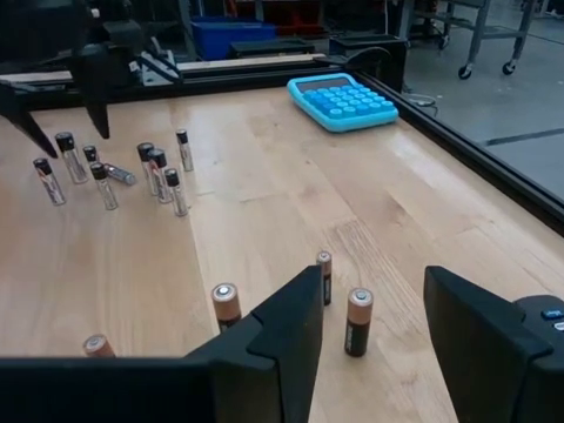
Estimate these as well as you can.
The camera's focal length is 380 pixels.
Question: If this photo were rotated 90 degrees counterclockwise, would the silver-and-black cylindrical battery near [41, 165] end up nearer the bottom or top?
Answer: bottom

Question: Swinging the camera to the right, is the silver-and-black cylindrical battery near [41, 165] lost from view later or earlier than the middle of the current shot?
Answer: earlier

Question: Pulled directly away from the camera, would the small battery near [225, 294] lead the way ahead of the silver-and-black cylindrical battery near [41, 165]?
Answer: no

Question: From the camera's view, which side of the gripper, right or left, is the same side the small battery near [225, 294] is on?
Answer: left

